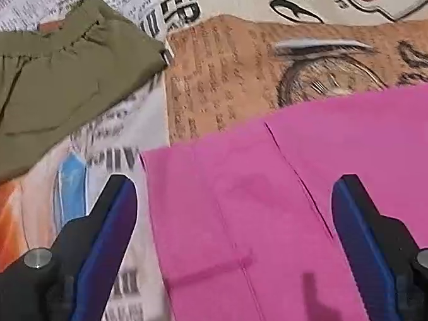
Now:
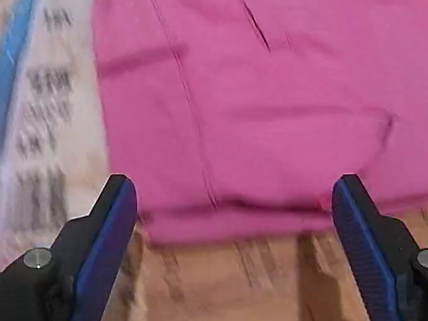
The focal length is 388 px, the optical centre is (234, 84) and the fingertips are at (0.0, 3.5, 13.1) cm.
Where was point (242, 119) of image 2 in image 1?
out of view
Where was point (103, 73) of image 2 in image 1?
[171, 284]
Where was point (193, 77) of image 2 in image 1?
[261, 289]
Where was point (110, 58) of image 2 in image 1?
[177, 270]
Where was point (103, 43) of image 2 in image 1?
[165, 246]
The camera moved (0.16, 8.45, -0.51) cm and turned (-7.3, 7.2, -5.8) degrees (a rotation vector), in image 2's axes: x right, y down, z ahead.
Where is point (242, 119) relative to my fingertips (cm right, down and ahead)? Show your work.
Match in image 1: out of view, so can't triangulate
Depth by eye: about 18.6 cm
Right of the camera = (x - centre x) * depth / focal length = (242 - 234) * 18.6 / 388 = 0.4 cm
Down from the camera = (y - centre y) * depth / focal length = (119 - 84) * 18.6 / 388 = 1.7 cm
From the fingertips = (right, down, depth) - fingertips = (0.4, 1.7, 18.6) - (0.0, 3.5, 13.1) = (0.4, -1.8, 5.5) cm
Would closing now pinch that exact spot? no
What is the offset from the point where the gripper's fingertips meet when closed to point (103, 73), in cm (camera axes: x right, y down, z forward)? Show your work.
Match in image 1: (171, 284)
Lens distortion: too large to triangulate
Depth by eye: about 19.5 cm
Right of the camera: about -6.8 cm
Down from the camera: about -0.6 cm
From the fingertips = (right, down, depth) - fingertips = (-6.8, -0.6, 19.5) - (0.0, 3.5, 13.1) = (-6.8, -4.1, 6.4) cm
Would closing now pinch that exact spot? no
